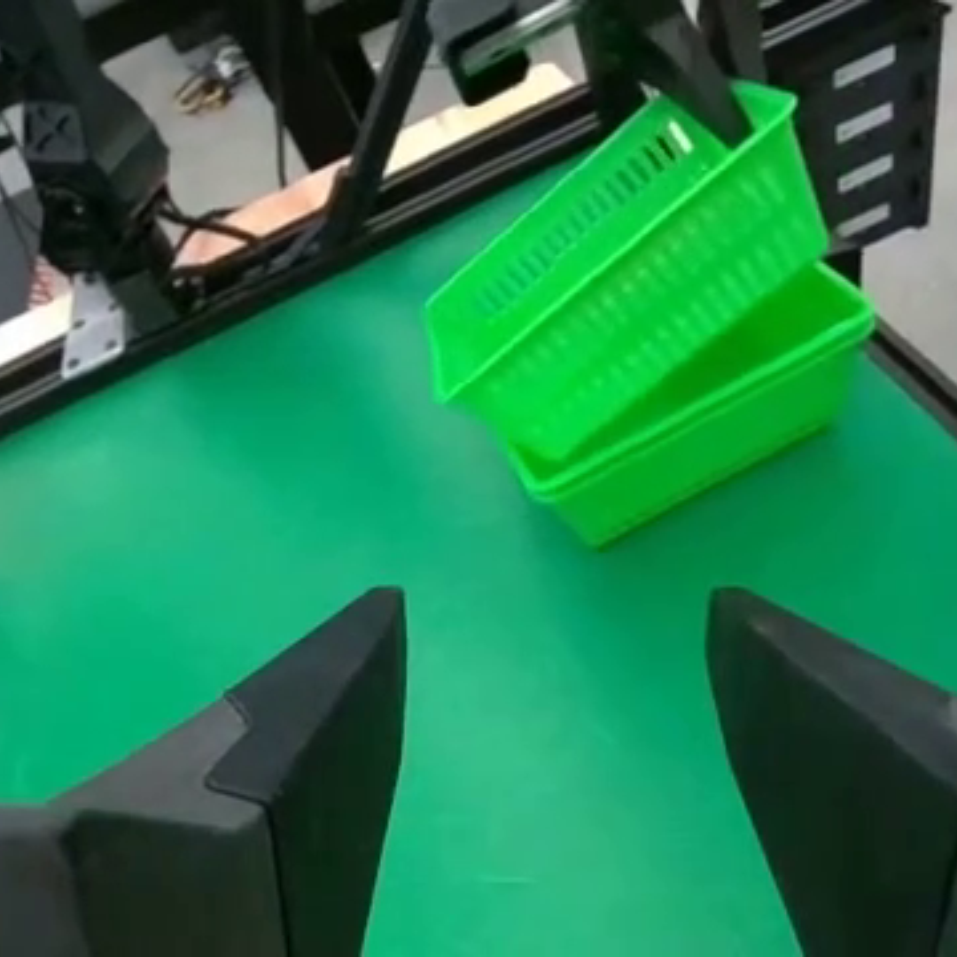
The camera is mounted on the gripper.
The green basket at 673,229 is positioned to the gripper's right.
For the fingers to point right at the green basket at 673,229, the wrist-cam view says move up.
